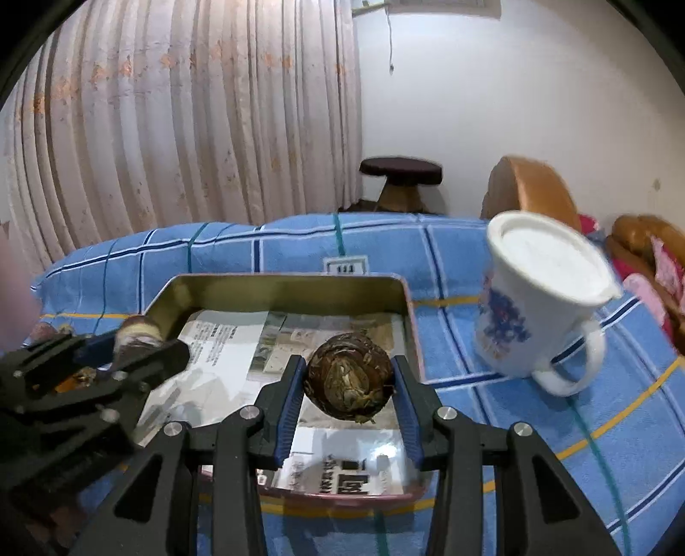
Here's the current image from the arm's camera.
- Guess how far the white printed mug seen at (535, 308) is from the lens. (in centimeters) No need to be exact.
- about 12 cm
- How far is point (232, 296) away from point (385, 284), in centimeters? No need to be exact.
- about 13 cm
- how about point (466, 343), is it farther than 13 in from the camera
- no
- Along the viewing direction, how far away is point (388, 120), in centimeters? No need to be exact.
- about 191 cm
